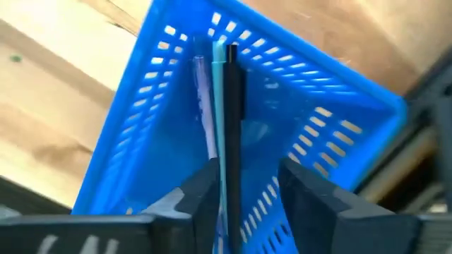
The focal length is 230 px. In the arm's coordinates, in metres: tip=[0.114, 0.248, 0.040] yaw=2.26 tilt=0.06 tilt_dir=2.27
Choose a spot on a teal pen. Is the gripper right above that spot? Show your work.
Teal pen: at (219, 106)
Spot straight below the gripper: (242, 128)
Offset right in the picture ~ -0.015 m
Offset up in the picture ~ 0.023 m
Picture right, in the arm's axes = (cos(yaw), sin(yaw)) = (cos(2.26), sin(2.26)) = (-0.636, 0.772)
Picture up, in the arm's axes = (-sin(yaw), cos(yaw)) = (-0.772, -0.636)
Move = offset right * picture right + offset up * picture up = -0.015 * (-0.636, 0.772) + 0.023 * (-0.772, -0.636) = (-0.008, -0.026) m
Target = tip + move = (0.114, 0.248) + (-0.008, -0.026) = (0.106, 0.222) m
Distance to move = sqrt((-0.008)**2 + (-0.026)**2) = 0.027 m
Lined up (within 0.02 m)? 0.027 >= 0.02, so no
